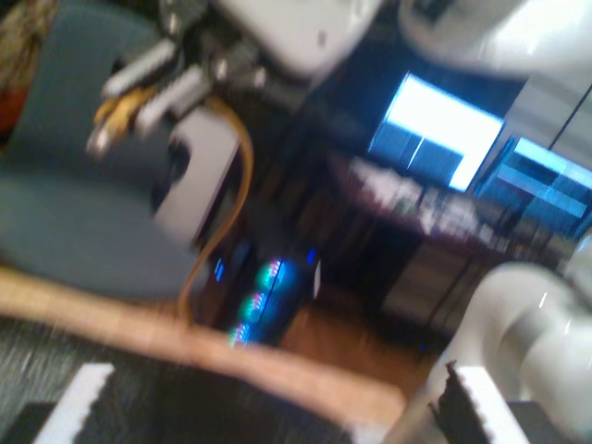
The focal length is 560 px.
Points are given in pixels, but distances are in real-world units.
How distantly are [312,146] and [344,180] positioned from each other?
0.705m

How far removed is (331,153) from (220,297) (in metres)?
0.941

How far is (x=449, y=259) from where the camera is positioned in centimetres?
268.4

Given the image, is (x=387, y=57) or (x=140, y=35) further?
(x=387, y=57)

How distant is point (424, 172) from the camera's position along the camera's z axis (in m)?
2.356

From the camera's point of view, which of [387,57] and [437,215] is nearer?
[437,215]

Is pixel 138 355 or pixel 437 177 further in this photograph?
pixel 437 177

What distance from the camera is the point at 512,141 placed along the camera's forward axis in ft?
8.081

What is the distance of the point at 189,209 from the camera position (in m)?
2.237

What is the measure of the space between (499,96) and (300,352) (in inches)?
64.10

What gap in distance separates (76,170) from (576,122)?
2.317 metres

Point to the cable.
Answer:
(245, 176)

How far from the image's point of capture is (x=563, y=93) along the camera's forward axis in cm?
274.4

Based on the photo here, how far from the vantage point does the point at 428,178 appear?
2382 mm

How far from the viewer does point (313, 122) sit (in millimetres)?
2778

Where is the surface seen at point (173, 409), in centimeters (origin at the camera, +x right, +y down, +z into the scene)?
(-11.7, 17.3, 53.5)

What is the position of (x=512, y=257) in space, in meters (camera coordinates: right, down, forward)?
(0.860, 0.125, 2.265)

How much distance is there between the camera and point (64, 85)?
1359mm
